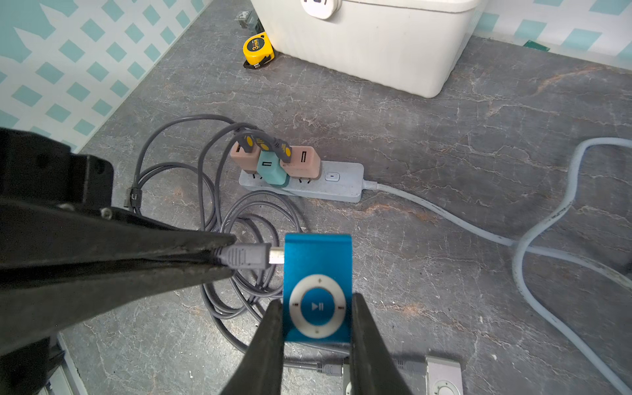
(1) Is the width of the yellow tape measure above 10 centimetres? (yes/no)
Solution: No
(2) Find the depth of the yellow tape measure. Measure in centimetres.
Solution: 41.1
